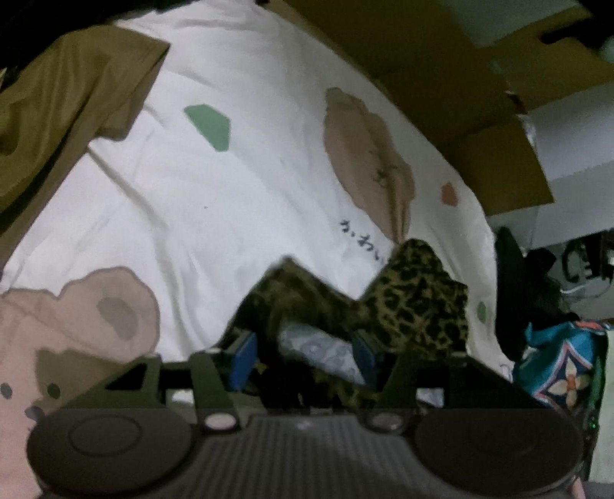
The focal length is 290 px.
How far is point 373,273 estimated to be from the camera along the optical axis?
0.986 ft

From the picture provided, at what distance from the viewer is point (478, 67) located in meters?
0.348

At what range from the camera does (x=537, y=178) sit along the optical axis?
44.1cm

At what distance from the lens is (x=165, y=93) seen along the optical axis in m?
0.205

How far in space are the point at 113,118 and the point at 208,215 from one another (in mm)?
117

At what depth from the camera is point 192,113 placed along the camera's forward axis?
21.2 cm

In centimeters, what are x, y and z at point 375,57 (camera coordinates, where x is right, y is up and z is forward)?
(13.3, 41.3, 42.0)

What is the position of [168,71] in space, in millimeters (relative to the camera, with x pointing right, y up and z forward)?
(-138, 201, 208)

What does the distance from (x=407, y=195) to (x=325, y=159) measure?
5.72 inches

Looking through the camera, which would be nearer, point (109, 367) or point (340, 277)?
point (109, 367)

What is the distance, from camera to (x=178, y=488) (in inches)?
1.37

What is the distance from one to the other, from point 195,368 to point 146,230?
0.132 m

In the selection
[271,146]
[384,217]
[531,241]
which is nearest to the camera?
[271,146]

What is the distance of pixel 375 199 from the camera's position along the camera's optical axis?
32.6 centimetres

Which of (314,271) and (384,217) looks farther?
(384,217)

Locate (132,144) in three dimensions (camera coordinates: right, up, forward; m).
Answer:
(-0.141, 0.103, 0.183)

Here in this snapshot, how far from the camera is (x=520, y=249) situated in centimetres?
62.0

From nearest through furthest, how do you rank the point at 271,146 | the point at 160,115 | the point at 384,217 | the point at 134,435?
the point at 134,435 → the point at 160,115 → the point at 271,146 → the point at 384,217

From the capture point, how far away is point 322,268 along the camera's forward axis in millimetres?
261

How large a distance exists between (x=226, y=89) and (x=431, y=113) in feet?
1.389

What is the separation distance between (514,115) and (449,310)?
1.428 feet

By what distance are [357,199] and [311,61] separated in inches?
9.10

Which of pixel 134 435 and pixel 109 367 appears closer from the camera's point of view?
pixel 134 435
